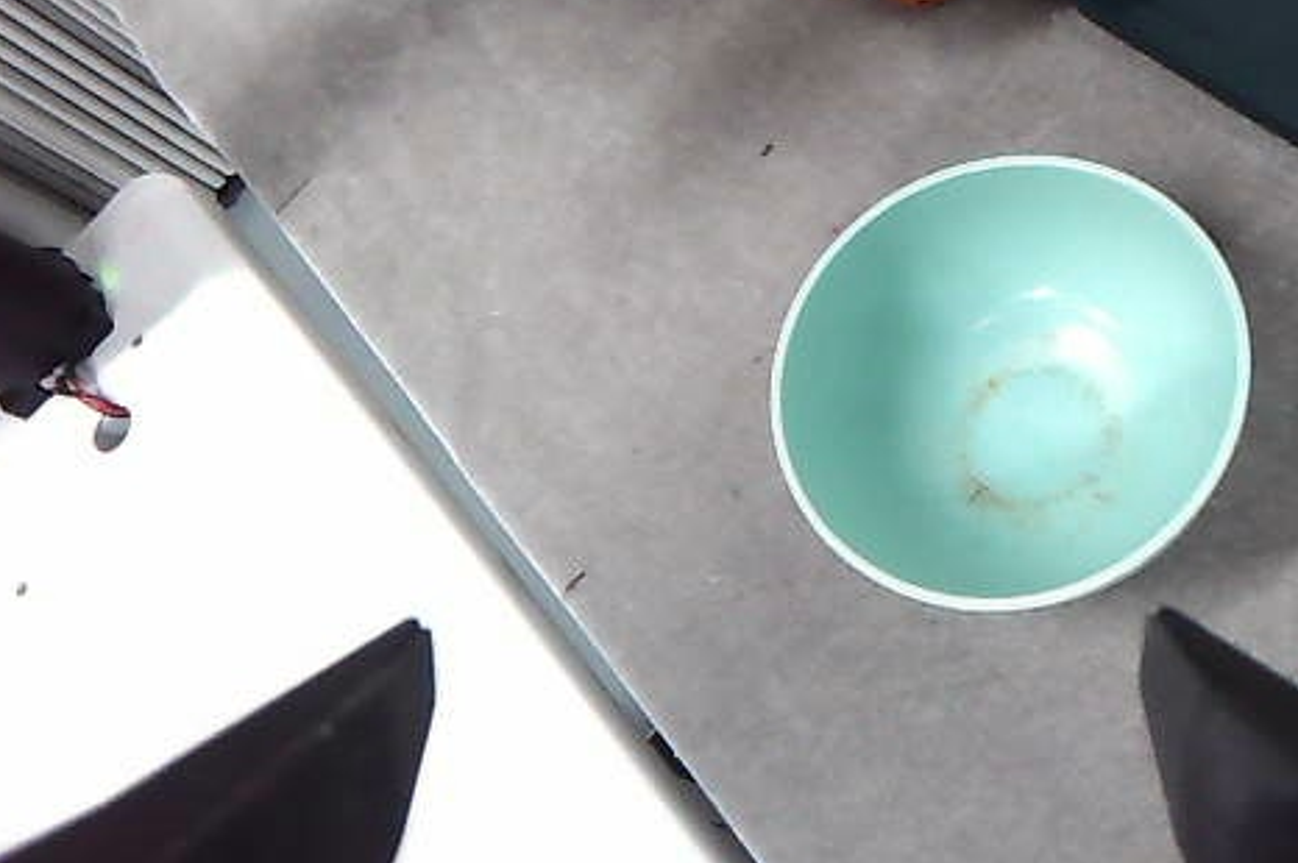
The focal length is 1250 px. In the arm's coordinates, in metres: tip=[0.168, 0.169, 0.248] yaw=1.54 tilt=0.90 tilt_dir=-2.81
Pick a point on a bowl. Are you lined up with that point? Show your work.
Bowl: at (1009, 368)
Going straight down, the gripper lands at: (1158, 841)
Error right in the image ≈ -0.025 m
Error up in the image ≈ 0.130 m
Image right, in the arm's axes = (cos(yaw), sin(yaw)) = (cos(1.54), sin(1.54)) = (0.031, 1.000)
Image up, in the arm's axes = (-sin(yaw), cos(yaw)) = (-1.000, 0.031)
Move = error right · image right + error up · image up = -0.025 · (0.031, 1.000) + 0.130 · (-1.000, 0.031) = (-0.131, -0.021) m
Target = tip + move = (0.168, 0.169) + (-0.131, -0.021) = (0.037, 0.148) m
Length of the move = √((-0.131)² + (-0.021)²) = 0.133 m
Lined up (within 0.02 m)? 0.133 ≥ 0.02, so no
